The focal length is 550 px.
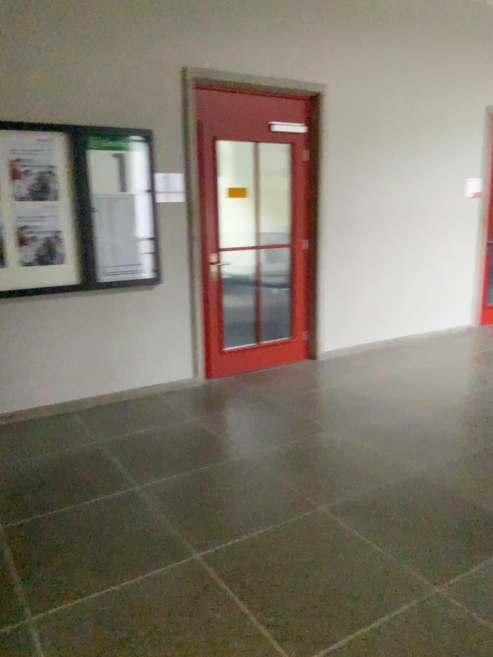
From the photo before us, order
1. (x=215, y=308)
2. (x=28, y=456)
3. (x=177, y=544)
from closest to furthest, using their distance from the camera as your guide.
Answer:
1. (x=177, y=544)
2. (x=28, y=456)
3. (x=215, y=308)

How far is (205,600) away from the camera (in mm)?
2041

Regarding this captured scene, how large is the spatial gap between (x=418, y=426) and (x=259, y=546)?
5.50 ft

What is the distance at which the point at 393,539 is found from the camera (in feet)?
7.87

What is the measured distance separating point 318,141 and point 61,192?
90.2 inches

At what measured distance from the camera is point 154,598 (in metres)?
2.06

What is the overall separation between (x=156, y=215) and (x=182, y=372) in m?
1.27

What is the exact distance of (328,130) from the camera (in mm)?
4855

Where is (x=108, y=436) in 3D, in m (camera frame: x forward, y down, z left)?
(3.52, 0.74, 0.89)

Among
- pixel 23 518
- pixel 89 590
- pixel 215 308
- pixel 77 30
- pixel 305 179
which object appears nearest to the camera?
pixel 89 590

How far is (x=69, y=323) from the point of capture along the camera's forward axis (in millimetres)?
3938

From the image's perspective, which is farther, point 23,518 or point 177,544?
point 23,518

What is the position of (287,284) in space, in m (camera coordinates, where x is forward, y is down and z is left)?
(4.92, -0.33, -0.38)

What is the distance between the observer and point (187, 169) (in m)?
4.19

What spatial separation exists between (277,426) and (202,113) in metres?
2.45

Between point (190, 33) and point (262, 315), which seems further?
point (262, 315)

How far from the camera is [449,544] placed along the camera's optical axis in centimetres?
236

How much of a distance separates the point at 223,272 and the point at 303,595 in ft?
10.6

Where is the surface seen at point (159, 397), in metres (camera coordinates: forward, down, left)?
(4.20, 0.59, 0.66)

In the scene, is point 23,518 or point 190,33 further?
point 190,33

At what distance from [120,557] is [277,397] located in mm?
2078

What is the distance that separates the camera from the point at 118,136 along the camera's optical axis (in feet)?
12.7

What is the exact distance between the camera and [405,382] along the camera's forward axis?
4484 millimetres
